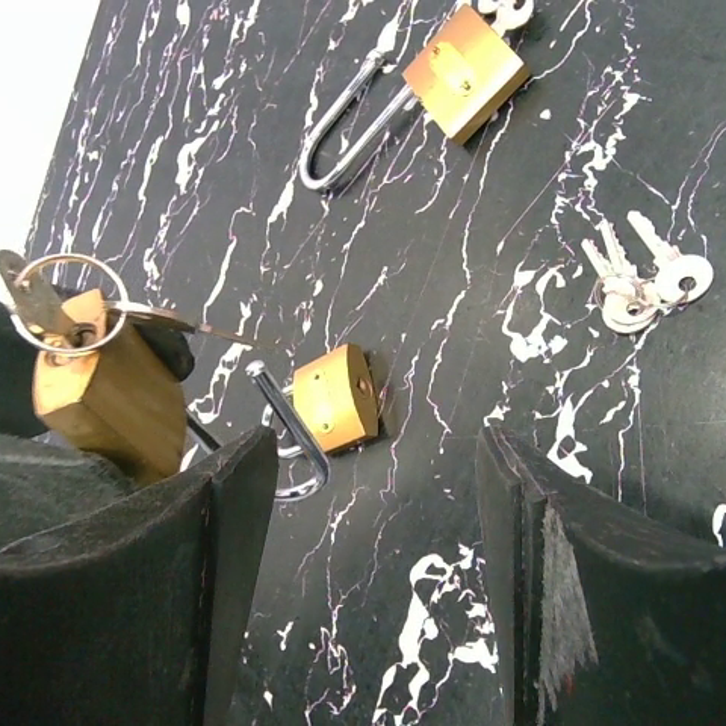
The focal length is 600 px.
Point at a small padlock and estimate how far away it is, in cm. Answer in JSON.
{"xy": [465, 74], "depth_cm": 27.1}
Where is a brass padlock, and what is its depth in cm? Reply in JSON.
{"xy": [335, 400], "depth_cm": 28.5}
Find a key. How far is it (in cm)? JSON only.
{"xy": [684, 279], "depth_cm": 21.5}
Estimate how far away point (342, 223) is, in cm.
32.7
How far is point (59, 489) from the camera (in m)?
0.094
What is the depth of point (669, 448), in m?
0.210
